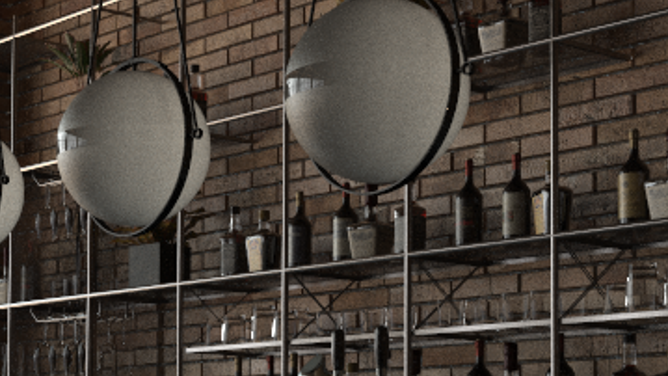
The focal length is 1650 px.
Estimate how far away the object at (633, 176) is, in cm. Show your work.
Edge pixels: (633, 128), (633, 223)
Real size ≈ 27.1 cm
Size in the image = 223 - 128 = 95 px
Depth = focal length · real size / size in the image = 1650 · 27.1 / 95 = 470.7 cm
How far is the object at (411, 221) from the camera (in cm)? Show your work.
Edge pixels: (413, 182), (410, 252)
Real size ≈ 23.0 cm
Size in the image = √((413 - 410)² + (252 - 182)²) = 70 px
Depth = focal length · real size / size in the image = 1650 · 23.0 / 70 = 542.1 cm
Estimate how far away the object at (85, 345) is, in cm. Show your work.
Edge pixels: (84, 314), (92, 371)
Real size ≈ 23.0 cm
Size in the image = √((92 - 84)² + (371 - 314)²) = 58 px
Depth = focal length · real size / size in the image = 1650 · 23.0 / 58 = 654.3 cm
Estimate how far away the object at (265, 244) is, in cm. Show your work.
Edge pixels: (261, 209), (269, 272)
Real size ≈ 22.7 cm
Size in the image = √((269 - 261)² + (272 - 209)²) = 64 px
Depth = focal length · real size / size in the image = 1650 · 22.7 / 64 = 585.2 cm
